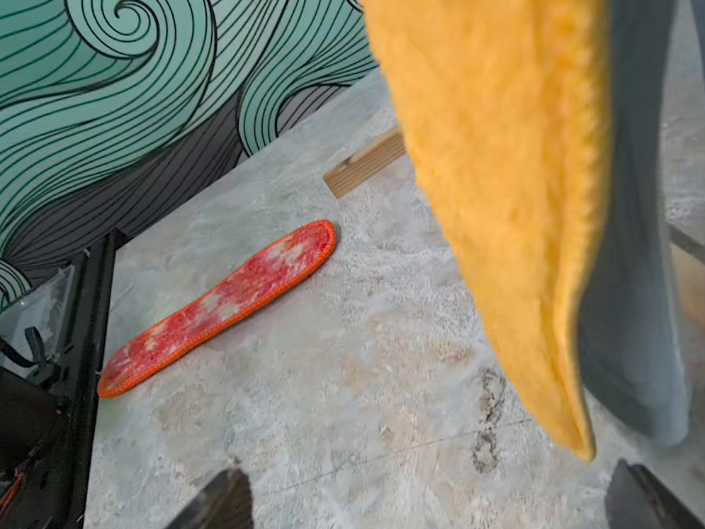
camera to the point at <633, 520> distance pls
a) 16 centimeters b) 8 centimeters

b) 8 centimeters

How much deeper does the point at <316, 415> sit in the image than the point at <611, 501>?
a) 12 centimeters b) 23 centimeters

b) 23 centimeters

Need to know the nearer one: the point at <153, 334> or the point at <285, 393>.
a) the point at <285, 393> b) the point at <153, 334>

a) the point at <285, 393>

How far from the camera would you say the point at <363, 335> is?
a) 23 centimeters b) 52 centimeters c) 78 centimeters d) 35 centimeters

d) 35 centimeters

